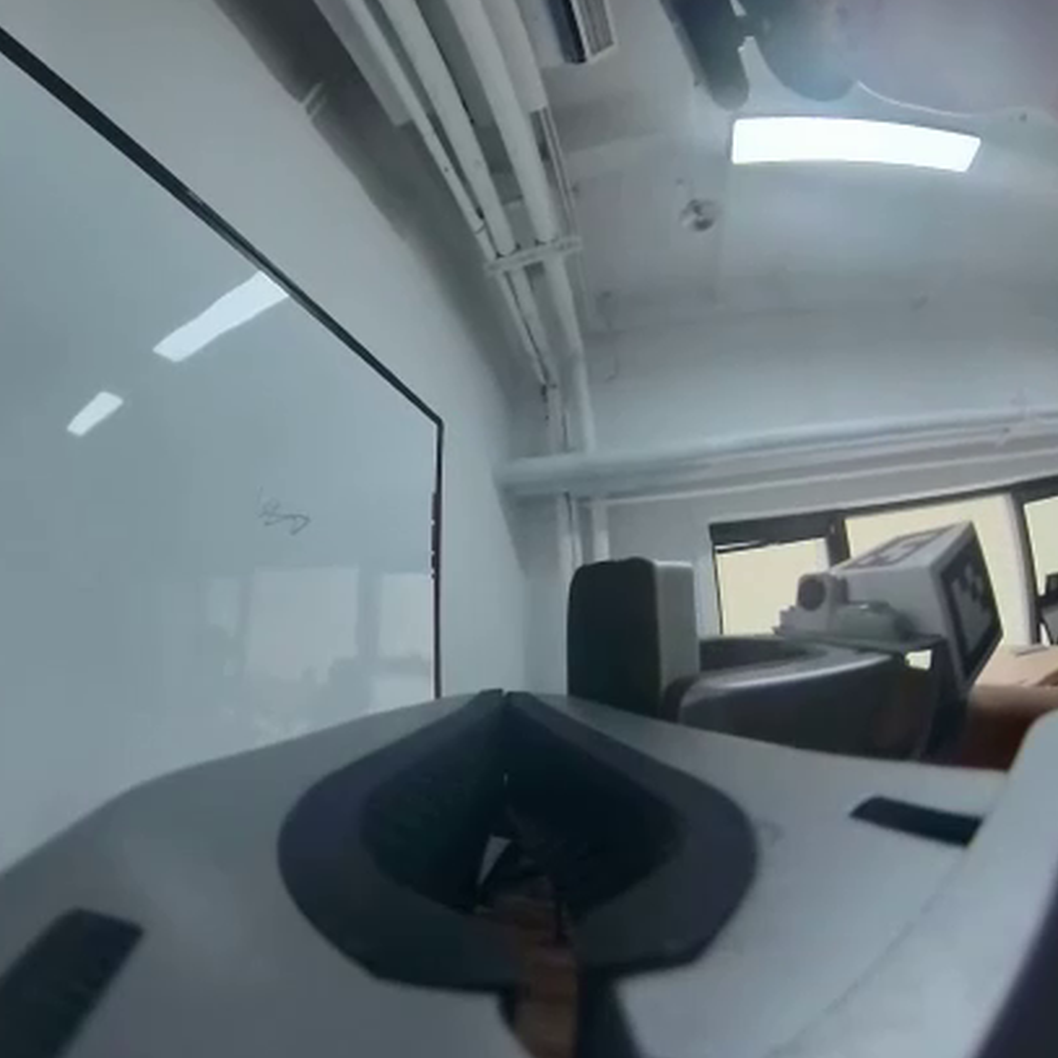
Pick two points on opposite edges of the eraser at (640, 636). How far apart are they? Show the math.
True size ≈ 4.7 cm
Endpoints: (567, 636), (697, 636)
Size in the image = 697 − 567 = 130 px
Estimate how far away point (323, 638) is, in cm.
46.4
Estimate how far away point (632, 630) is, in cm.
12.6
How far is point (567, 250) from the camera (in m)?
1.493
